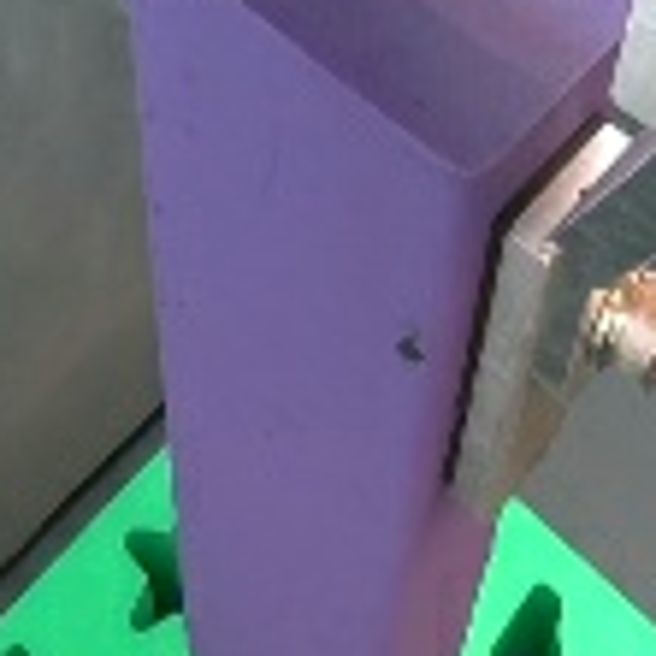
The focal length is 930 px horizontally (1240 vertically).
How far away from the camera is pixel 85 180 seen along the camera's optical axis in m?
0.46

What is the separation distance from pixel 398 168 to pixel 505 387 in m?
0.03

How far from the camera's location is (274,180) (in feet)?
0.43

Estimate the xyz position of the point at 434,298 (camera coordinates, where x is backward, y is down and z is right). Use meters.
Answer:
(-0.118, -0.003, 0.013)

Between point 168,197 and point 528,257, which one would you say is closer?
point 528,257

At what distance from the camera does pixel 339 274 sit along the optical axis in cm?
12.9

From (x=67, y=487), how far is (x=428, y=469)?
35.0 centimetres

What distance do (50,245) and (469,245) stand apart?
37.0 cm

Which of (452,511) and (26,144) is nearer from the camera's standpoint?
(452,511)

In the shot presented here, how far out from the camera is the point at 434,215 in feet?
0.37

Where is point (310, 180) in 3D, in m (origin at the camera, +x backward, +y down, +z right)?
(-0.126, -0.014, -0.002)

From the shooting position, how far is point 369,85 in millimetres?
115

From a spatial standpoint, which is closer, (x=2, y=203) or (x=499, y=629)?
(x=499, y=629)

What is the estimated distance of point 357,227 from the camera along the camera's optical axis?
0.12 m

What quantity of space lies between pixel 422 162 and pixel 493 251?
0.58 inches

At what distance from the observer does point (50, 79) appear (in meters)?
0.45

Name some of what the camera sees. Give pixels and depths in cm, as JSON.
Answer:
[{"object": "purple column", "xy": [310, 316], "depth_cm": 13.8}]

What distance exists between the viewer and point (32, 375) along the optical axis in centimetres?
44.3
